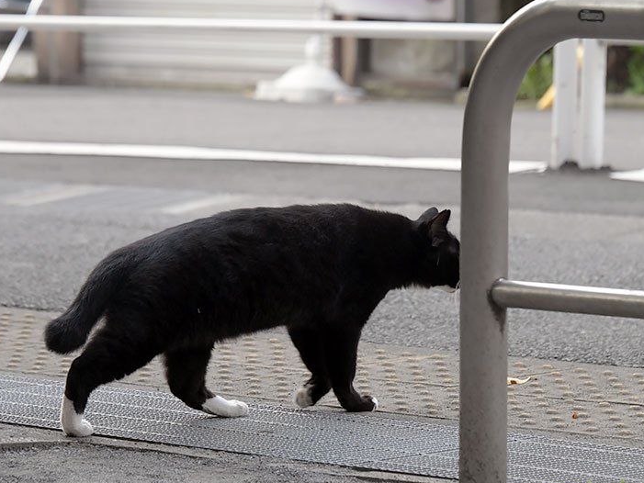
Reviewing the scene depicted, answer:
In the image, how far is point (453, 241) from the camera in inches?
288

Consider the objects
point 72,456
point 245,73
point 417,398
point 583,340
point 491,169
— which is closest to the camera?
point 491,169

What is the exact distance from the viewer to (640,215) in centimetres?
1289

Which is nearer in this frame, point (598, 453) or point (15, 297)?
point (598, 453)

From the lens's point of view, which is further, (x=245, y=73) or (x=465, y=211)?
(x=245, y=73)

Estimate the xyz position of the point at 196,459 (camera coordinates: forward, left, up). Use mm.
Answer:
(5862, 279, -483)

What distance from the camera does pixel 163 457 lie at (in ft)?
19.3

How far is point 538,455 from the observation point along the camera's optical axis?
5.91 meters

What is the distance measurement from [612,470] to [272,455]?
0.77 metres

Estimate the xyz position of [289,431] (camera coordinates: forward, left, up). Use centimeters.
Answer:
(638, 8, -46)

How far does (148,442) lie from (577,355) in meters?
2.20

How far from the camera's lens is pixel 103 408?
669 cm

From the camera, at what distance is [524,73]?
4.87 m

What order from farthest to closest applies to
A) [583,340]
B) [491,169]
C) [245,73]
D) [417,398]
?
1. [245,73]
2. [583,340]
3. [417,398]
4. [491,169]

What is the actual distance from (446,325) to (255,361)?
1.06 meters

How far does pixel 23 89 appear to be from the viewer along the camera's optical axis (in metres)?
29.1

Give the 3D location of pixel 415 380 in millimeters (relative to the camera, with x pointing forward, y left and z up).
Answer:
(7472, -264, -393)

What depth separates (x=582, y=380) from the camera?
7.40m

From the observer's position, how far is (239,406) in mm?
6660

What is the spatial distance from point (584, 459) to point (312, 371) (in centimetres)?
120

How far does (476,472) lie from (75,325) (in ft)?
4.69

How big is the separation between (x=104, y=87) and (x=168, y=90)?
1100 millimetres

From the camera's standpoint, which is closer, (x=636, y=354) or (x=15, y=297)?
(x=636, y=354)
